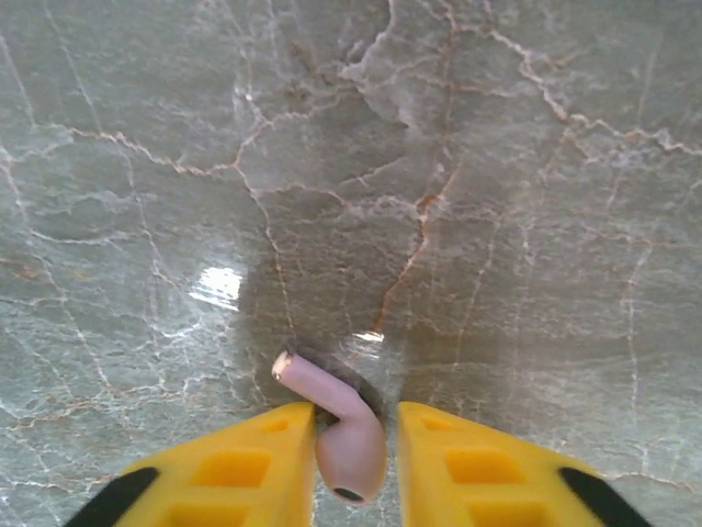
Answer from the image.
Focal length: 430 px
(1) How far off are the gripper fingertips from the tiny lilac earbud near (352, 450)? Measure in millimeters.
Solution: About 9 mm
